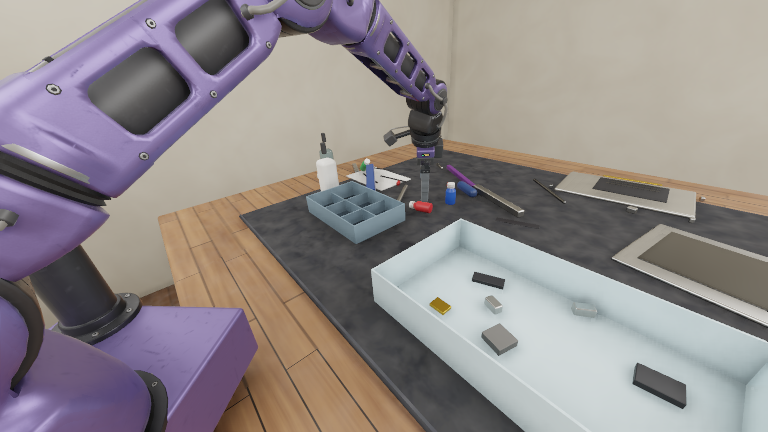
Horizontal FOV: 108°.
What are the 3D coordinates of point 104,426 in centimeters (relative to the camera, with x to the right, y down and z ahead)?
(-20.1, 15.2, 20.3)

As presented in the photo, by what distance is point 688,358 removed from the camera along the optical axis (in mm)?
369

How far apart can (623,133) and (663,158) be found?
264 millimetres

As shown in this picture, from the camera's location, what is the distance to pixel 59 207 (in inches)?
6.63

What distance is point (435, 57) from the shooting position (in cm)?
247.1

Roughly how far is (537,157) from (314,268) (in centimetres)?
103.1

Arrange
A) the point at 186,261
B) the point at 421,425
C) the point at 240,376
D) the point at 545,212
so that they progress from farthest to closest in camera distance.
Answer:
the point at 545,212, the point at 186,261, the point at 240,376, the point at 421,425

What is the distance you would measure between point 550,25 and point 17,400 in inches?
104.40

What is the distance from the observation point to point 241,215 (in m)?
0.833

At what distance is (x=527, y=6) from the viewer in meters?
2.007

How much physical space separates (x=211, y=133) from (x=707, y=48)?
105.79 inches

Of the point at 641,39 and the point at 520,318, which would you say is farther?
the point at 641,39

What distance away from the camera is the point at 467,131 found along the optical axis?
8.957 ft

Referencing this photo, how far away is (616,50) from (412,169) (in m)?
1.683

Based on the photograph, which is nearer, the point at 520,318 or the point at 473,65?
the point at 520,318

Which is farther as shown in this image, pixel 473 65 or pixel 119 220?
pixel 473 65

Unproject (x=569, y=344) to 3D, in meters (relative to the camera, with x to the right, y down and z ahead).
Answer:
(0.261, 0.181, 0.398)

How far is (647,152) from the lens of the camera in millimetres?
1787

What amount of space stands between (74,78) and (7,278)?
12.0cm

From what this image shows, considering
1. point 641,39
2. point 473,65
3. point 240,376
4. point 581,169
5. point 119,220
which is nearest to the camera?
point 240,376

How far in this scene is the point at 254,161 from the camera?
1.786 meters

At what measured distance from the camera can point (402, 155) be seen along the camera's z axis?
1.311m

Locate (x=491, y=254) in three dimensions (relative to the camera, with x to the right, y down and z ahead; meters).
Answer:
(0.214, 0.077, 0.562)
